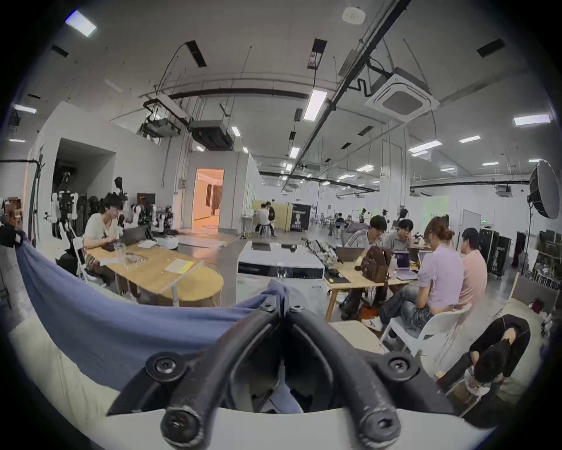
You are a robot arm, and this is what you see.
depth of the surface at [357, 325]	829mm.
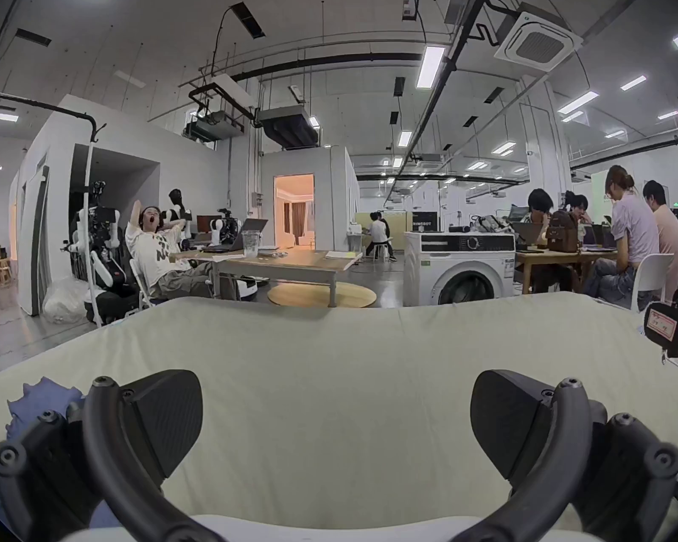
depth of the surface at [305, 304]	1473mm.
